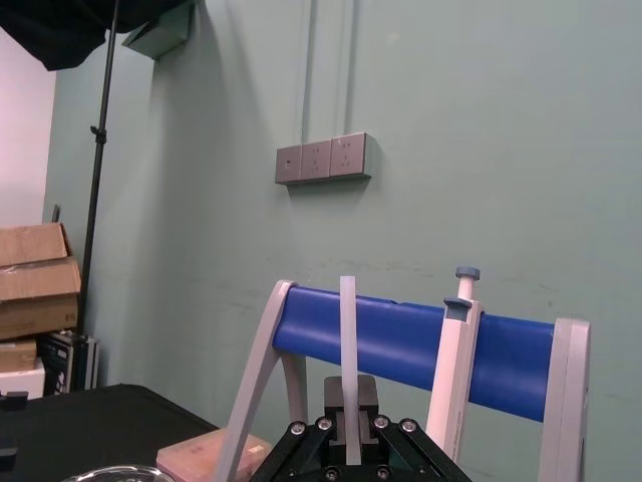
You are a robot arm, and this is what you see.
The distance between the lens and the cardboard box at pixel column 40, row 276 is one hundred sixty centimetres.
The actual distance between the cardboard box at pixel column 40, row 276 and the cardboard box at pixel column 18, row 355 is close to thirty-one centimetres.
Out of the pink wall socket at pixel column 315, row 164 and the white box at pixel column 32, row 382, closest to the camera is the pink wall socket.
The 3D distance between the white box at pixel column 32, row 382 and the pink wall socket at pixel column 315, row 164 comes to one hundred forty-three centimetres.
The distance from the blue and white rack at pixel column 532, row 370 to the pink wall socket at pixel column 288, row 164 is seventy-seven centimetres.
